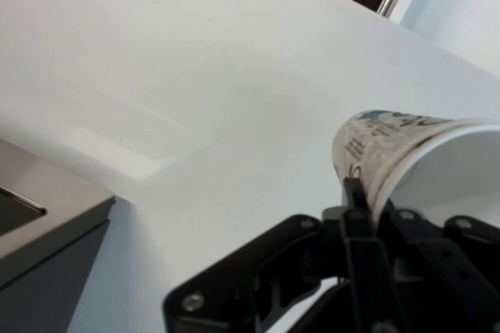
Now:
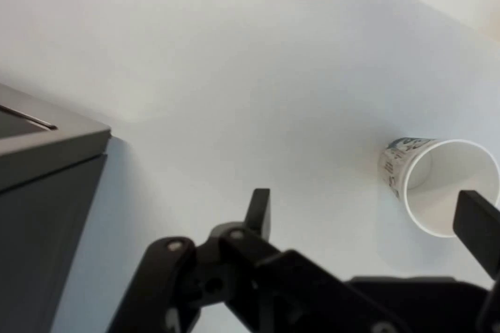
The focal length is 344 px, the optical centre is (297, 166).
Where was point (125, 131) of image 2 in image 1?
[131, 192]
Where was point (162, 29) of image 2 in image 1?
[174, 88]
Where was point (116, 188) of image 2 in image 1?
[120, 248]
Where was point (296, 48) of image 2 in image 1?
[321, 117]
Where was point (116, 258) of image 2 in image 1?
[118, 317]
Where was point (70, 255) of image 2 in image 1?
[70, 314]
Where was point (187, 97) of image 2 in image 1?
[197, 162]
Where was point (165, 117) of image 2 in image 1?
[173, 181]
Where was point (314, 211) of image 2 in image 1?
hidden
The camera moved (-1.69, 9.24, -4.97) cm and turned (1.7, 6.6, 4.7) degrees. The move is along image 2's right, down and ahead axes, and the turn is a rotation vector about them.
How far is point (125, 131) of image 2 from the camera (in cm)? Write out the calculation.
Match in image 1: (131, 192)
Lens distortion: small
Corrected for the turn = (131, 192) rotated by (-1.7, -6.6, -4.7) degrees = (82, 221)
Parallax in y = 221 - 131 = 90 px
Pixels from centre = 221 - 166 = 55 px
Depth = (focal length * move down - pixels from centre * move ahead) / parallax = (344 * 9.24 - 55 * (-4.97)) / 90 = (3178.56 - (-273.35)) / 90 = 3451.91 / 90 = 38.4 cm
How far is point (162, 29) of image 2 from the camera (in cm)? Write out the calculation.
Match in image 1: (174, 88)
Lens distortion: small
Corrected for the turn = (174, 88) rotated by (-1.7, -6.6, -4.7) degrees = (122, 107)
Parallax in y = 107 - 29 = 78 px
Pixels from centre = 107 - 166 = -59 px
Depth = (focal length * move down - pixels from centre * move ahead) / parallax = (344 * 9.24 - (-59) * (-4.97)) / 78 = (3178.56 - 293.23) / 78 = 2885.33 / 78 = 37.0 cm
